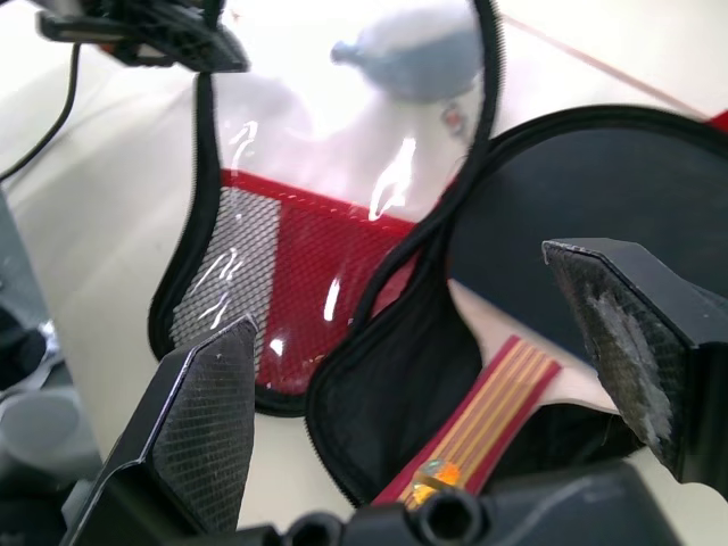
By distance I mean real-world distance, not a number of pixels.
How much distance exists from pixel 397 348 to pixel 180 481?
16.0cm

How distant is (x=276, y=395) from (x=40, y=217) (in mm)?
216

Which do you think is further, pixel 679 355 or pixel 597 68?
pixel 597 68

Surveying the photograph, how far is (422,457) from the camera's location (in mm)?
198

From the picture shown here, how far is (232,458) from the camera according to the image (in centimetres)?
8.1

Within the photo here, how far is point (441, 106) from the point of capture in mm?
307

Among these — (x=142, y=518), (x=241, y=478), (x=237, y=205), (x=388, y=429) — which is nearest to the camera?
(x=142, y=518)

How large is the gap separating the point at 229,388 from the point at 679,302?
0.253 feet

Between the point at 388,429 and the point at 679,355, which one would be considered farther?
the point at 388,429

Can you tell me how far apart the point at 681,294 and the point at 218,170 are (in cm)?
25.4

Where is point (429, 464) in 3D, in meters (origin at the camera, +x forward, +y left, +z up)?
(0.195, -0.031, -0.084)

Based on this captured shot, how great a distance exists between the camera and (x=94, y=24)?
0.223 metres

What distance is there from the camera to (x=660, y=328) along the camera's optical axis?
0.064 m

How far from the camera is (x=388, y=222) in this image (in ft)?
0.873

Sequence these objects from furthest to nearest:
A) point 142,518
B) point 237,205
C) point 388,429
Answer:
point 237,205
point 388,429
point 142,518

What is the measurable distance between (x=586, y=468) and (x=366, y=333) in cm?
17.7

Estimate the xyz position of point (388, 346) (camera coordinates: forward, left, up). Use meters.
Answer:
(0.219, -0.015, -0.036)

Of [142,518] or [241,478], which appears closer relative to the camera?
[142,518]

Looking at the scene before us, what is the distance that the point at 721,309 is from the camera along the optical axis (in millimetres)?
62

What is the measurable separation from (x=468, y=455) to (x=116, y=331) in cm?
19.7

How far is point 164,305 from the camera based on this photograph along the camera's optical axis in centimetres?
25.1

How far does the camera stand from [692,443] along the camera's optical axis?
6.3cm

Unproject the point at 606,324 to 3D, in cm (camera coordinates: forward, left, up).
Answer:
(8.0, -4.5, -0.9)
